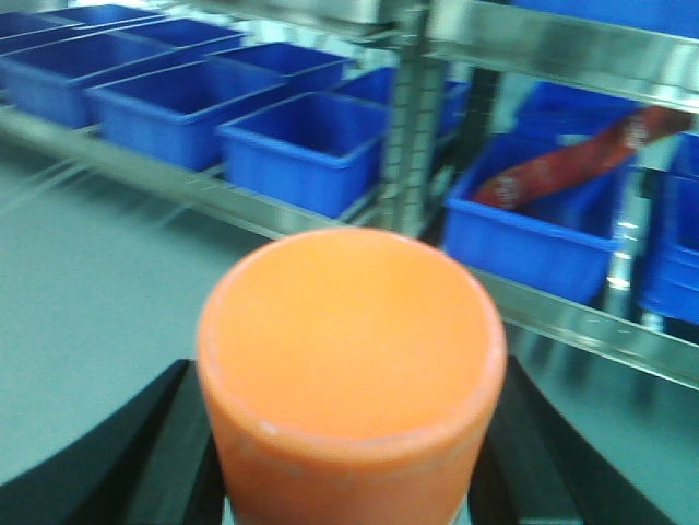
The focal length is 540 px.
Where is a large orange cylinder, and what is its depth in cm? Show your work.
Position in the image: (350, 362)
Edges: (199, 376), (504, 376)
Span in pixels = 504 - 199 = 305 px
Actual span: about 4.8 cm
Depth = focal length * actual span / span in pixels = 540 * 4.8 / 305 = 8.5 cm
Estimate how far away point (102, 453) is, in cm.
8.0
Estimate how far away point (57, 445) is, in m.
1.230
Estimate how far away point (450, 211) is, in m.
1.188
